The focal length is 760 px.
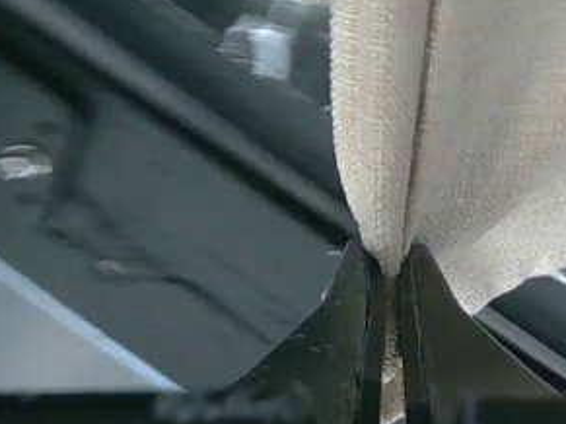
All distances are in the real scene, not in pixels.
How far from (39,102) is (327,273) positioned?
127 millimetres

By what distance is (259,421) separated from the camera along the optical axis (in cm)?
3.4

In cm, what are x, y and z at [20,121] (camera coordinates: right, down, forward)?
(-10.1, -3.6, 31.3)

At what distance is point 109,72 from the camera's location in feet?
0.93

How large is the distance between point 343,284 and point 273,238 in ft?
0.56

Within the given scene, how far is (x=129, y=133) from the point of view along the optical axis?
29.2 cm

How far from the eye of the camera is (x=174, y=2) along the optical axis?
0.26 meters

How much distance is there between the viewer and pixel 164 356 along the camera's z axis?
34.9 cm

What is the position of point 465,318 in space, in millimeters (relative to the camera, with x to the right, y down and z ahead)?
(24, 14, 99)

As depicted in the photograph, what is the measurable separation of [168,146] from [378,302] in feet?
0.63

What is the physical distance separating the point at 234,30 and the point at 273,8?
0.68 inches

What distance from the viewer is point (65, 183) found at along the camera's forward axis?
0.32 metres

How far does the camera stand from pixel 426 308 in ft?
0.34

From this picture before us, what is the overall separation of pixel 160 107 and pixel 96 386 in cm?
16.5

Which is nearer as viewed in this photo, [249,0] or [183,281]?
[249,0]

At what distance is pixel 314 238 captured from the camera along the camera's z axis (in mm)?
279

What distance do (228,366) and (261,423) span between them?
12.00 inches

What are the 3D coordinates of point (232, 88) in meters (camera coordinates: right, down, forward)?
(-0.017, -0.042, 0.264)

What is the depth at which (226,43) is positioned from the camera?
254mm
